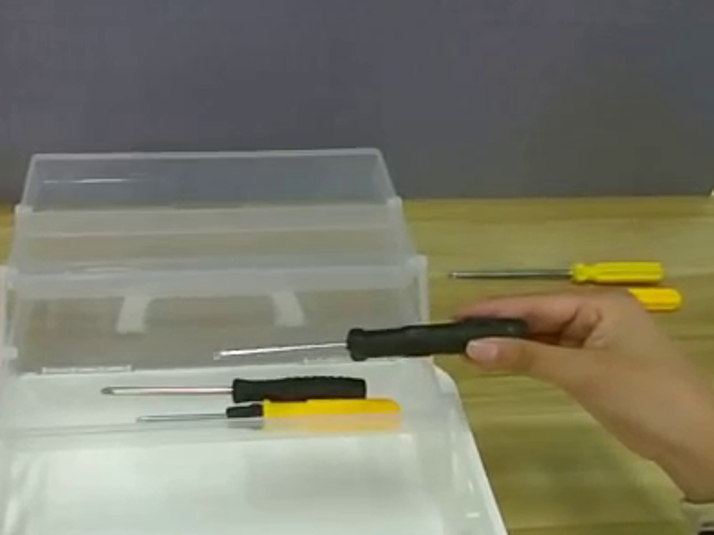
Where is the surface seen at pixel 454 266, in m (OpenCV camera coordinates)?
(0.074, -0.002, 0.647)

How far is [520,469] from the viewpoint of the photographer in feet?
1.759

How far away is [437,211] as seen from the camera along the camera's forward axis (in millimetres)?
687

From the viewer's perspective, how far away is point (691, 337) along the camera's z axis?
0.629 metres

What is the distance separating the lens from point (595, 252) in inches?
26.96

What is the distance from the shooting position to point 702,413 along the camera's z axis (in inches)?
15.00

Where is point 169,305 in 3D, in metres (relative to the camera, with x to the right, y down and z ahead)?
(-0.134, 0.030, 0.573)

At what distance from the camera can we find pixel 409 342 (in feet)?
1.336

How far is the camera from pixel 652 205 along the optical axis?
2.420 ft

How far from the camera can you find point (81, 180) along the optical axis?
0.499 meters

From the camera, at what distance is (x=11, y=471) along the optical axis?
0.469 metres

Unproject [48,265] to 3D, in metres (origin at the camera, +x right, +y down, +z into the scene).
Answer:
(-0.189, -0.001, 0.482)
